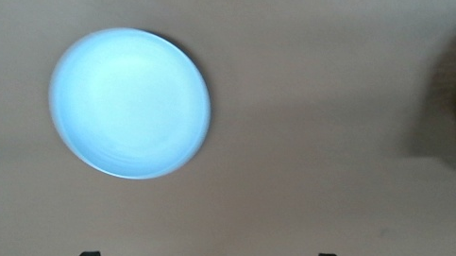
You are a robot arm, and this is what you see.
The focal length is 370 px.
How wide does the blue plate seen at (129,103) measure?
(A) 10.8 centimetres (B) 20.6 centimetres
B
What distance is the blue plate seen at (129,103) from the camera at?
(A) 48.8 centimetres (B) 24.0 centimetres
A
